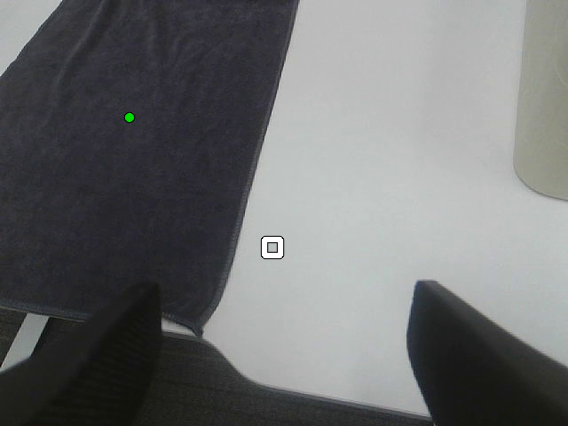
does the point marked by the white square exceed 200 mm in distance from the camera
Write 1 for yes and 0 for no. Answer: 1
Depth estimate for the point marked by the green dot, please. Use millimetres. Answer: about 478 mm
